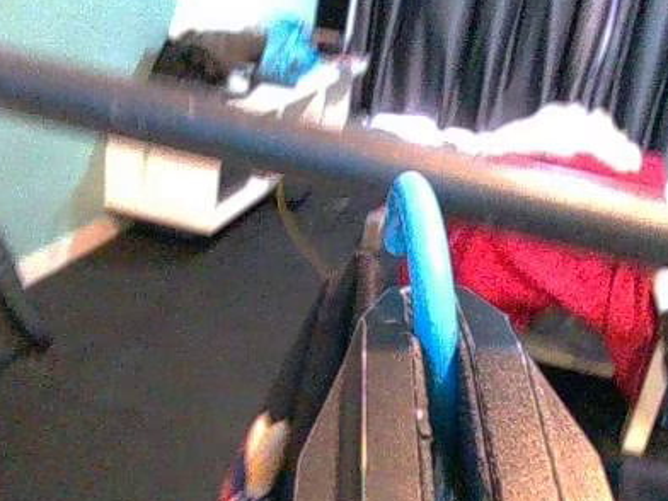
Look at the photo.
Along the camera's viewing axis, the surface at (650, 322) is 1.231 meters out.
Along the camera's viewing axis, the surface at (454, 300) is 0.085 meters out.
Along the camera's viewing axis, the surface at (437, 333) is 0.083 meters out.
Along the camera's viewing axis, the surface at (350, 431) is 0.073 meters out.
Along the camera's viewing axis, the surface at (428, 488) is 0.067 meters out.
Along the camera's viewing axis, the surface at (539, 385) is 0.078 meters out.
